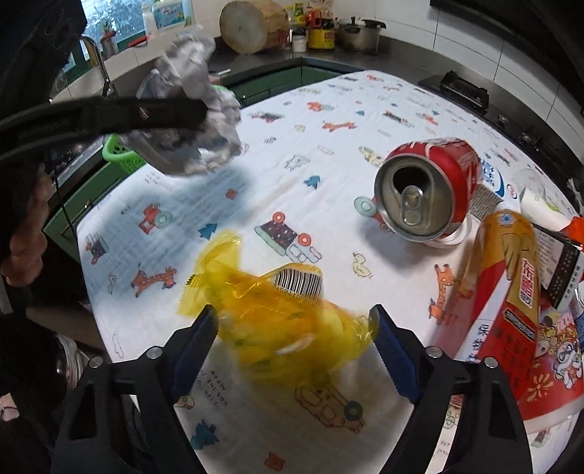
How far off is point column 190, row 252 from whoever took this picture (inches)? Close to 6.8in.
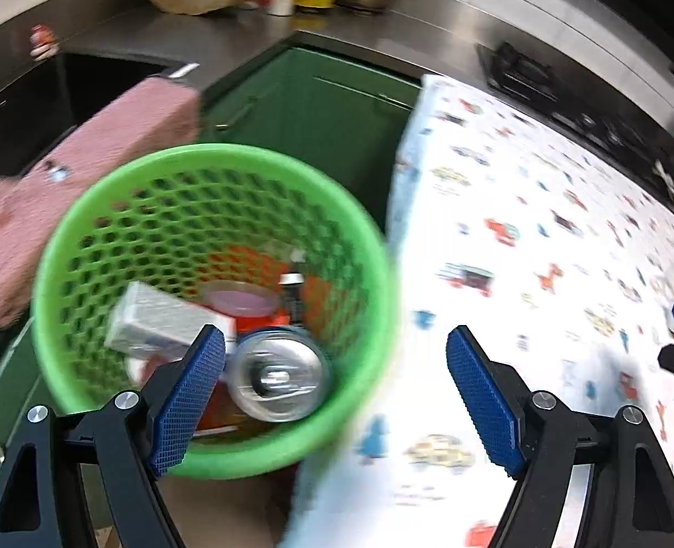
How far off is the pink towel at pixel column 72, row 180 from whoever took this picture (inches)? Close to 10.2in.
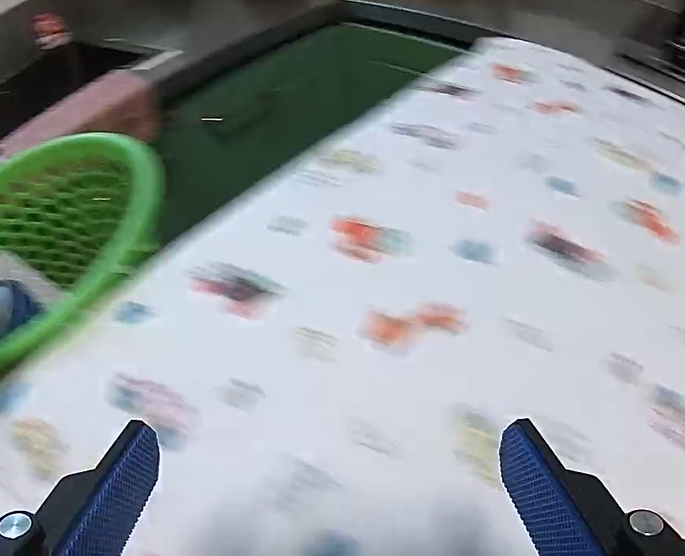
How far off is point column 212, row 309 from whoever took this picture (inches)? Close to 10.9in.
